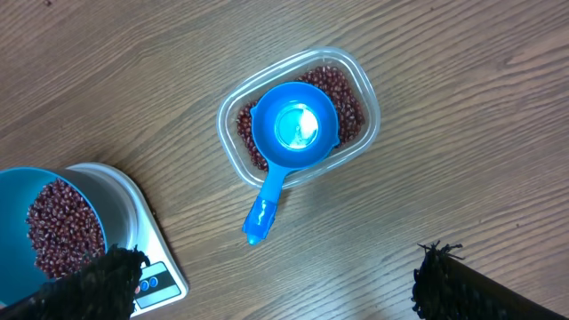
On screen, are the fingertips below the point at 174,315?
No.
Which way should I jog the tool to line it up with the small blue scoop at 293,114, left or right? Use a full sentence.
To grasp the small blue scoop at 293,114, the jaws have to slide right.
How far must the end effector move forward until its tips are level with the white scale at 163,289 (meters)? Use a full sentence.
Measured along the approach axis, the fingertips are short of the white scale at 163,289 by 0.207 meters.
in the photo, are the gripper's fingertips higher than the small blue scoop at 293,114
No.
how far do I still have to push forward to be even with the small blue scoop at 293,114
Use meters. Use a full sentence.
The along-axis distance from the fingertips to the small blue scoop at 293,114 works out to 0.235 meters.
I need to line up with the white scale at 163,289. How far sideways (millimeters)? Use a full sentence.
Compared with the fingertips, the white scale at 163,289 sits off to the side by 162 millimeters left.
